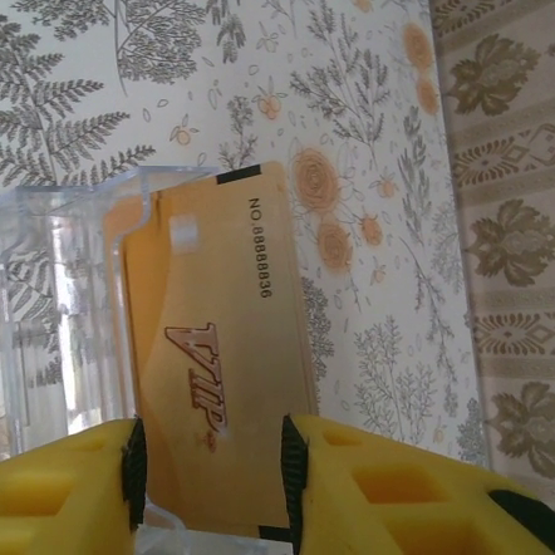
If a spotlight crossed the photo starting at the right edge, would it light the pale tan strip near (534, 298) after or before lighting the centre?
a. after
b. before
b. before

Relative to the gold credit card near (210, 266), does the pale tan strip belong to the foreground or the background of the shot?
a. the foreground
b. the background
b. the background

To line the pale tan strip up vertically with the gold credit card near (210, 266) in the picture, must the pale tan strip slide to the left?
a. no
b. yes
b. yes

